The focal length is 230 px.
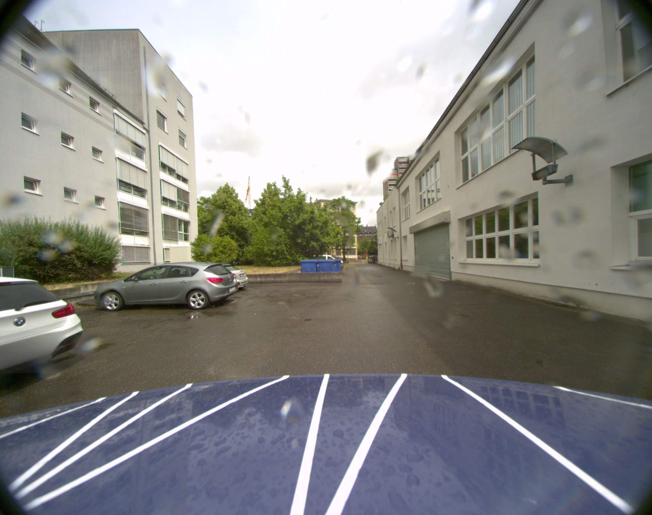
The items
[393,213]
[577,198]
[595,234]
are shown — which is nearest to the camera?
[595,234]

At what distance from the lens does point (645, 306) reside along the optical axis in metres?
4.30

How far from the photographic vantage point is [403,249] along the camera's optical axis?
2245 centimetres

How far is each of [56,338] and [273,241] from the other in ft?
58.0

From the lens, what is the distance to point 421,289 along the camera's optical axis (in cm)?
985

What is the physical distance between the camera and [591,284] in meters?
5.18

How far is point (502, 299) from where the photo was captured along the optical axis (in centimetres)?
757

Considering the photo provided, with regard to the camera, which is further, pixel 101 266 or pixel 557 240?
pixel 101 266

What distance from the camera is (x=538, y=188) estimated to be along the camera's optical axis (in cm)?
654

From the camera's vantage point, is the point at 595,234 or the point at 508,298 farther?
the point at 508,298

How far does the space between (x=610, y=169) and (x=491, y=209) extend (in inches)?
154

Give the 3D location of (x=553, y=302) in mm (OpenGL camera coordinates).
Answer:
(6133, -1147, -6199)

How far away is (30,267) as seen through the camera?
7834 millimetres

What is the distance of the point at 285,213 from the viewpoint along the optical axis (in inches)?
809

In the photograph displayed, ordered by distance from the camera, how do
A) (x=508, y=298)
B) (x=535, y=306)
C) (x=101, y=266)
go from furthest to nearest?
(x=101, y=266) → (x=508, y=298) → (x=535, y=306)

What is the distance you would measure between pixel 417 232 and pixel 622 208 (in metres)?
12.1

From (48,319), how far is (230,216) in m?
32.2

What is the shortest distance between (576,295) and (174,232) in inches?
1056

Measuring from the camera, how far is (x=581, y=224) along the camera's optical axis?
5375 millimetres

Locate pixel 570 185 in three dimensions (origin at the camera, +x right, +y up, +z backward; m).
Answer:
(5.91, 1.81, -5.57)

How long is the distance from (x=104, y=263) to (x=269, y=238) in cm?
1232

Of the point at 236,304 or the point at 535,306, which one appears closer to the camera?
the point at 535,306

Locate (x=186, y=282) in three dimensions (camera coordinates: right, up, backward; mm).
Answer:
(-4350, -677, -7047)
